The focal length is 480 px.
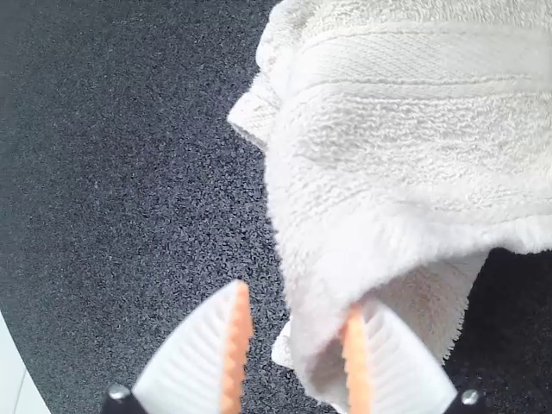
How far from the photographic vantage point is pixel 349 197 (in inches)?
4.93

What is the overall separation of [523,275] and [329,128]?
0.305ft

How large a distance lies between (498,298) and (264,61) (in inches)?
5.04

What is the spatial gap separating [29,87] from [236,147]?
0.254 metres

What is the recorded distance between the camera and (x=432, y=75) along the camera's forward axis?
4.88 inches

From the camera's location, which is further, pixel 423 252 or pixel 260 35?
pixel 260 35

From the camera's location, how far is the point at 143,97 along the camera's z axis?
0.259 meters

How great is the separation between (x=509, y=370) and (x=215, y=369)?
116 mm

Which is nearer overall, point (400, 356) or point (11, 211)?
point (400, 356)

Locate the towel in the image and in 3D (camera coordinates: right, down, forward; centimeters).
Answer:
[397, 147], at (2.7, -1.9, 12.8)

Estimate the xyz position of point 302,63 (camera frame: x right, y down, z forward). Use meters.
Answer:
(0.000, -0.046, 0.139)

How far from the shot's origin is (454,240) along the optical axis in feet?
0.384

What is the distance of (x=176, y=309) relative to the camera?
23.0cm

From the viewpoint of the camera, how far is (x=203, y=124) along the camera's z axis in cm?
23.4

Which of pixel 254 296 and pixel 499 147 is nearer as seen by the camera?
pixel 499 147

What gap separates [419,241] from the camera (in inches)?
4.53

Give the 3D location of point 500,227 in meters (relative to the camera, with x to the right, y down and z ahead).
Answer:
(0.054, 0.003, 0.118)

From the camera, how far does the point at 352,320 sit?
110 millimetres
